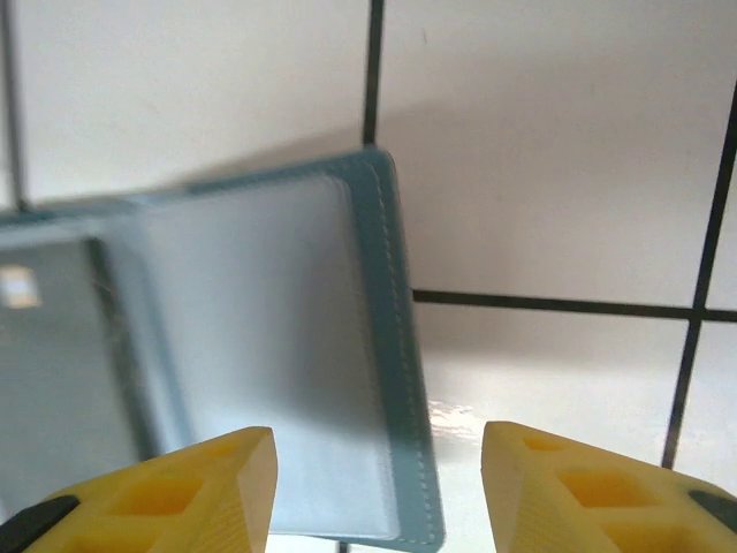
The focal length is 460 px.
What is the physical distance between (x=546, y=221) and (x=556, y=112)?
3.0 centimetres

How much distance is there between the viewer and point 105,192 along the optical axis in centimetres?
12.9

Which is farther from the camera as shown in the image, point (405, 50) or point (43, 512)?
point (405, 50)

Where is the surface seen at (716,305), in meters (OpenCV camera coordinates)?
(0.103, 0.007, 0.133)

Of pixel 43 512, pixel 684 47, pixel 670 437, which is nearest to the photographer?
pixel 43 512

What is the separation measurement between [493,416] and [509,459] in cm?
6.6

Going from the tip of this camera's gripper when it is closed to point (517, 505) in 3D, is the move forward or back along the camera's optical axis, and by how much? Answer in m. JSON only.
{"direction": "back", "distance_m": 0.021}

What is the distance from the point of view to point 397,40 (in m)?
0.121

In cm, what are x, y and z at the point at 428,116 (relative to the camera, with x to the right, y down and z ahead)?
(1.7, -4.5, 12.4)

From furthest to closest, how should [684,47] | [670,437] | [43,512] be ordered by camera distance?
[670,437], [684,47], [43,512]

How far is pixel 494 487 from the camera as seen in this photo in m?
0.085

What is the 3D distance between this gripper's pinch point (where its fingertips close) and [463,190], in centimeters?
7.3

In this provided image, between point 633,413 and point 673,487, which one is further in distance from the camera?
point 633,413

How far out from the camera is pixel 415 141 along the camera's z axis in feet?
0.411

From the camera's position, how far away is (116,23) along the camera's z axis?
121mm

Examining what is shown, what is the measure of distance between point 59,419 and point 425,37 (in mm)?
147

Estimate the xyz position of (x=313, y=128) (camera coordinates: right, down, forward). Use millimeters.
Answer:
(-15, -42, 125)

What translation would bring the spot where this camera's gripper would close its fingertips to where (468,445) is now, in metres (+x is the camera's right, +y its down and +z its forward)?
(0.029, 0.017, 0.048)

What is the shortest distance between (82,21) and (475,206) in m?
0.118

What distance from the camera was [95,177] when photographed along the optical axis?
12.8 cm

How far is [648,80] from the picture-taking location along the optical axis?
0.399ft

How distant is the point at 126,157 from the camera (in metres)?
0.127

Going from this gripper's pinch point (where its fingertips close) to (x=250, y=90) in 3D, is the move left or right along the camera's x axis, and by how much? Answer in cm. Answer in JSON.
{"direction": "left", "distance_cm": 3.4}

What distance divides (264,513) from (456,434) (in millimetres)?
73

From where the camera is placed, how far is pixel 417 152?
0.126 metres
